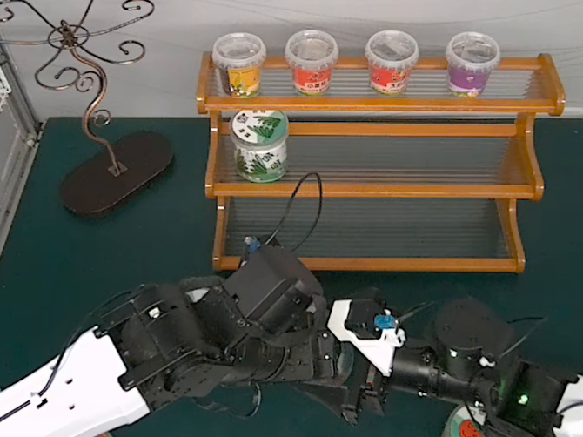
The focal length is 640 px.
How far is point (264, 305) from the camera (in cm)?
50.7
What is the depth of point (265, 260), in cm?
51.8
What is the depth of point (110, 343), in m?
0.464
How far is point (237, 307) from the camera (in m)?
0.514
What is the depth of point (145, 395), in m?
0.450
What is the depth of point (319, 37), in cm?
86.1
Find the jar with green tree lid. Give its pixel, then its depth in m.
(260, 135), 0.894 m
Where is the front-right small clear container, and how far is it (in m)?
(472, 55), 0.842 m
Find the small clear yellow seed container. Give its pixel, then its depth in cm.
(239, 56), 82.8 cm
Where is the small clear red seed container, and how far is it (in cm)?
(311, 55), 83.7 cm
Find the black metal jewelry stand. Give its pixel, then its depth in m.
(133, 159), 1.156 m
